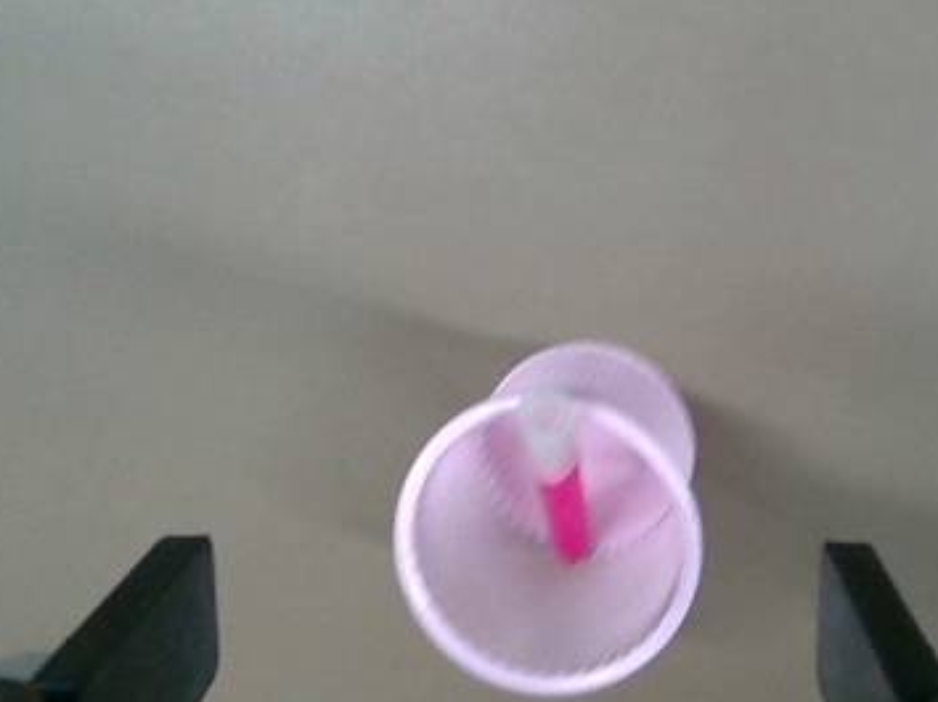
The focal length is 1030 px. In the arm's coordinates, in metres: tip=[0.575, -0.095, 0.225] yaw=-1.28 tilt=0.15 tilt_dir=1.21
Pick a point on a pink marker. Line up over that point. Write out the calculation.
Pink marker: pixel (549, 417)
Spot straight below the gripper: (619, 398)
Error right in the picture ≈ -0.015 m
Error up in the picture ≈ 0.006 m
Picture right, in the arm's axes = (cos(yaw), sin(yaw)) = (cos(-1.28), sin(-1.28)) = (0.287, -0.958)
Picture up, in the arm's axes = (-sin(yaw), cos(yaw)) = (0.958, 0.287)
Move = error right * picture right + error up * picture up = -0.015 * (0.287, -0.958) + 0.006 * (0.958, 0.287) = (0.001, 0.016) m
New position = tip + move = (0.575, -0.095) + (0.001, 0.016) = (0.576, -0.079) m
Distance to move = sqrt(0.001^2 + 0.016^2) = 0.016 m
Lined up before moving (within 0.02 m)? 0.016 < 0.02, so yes
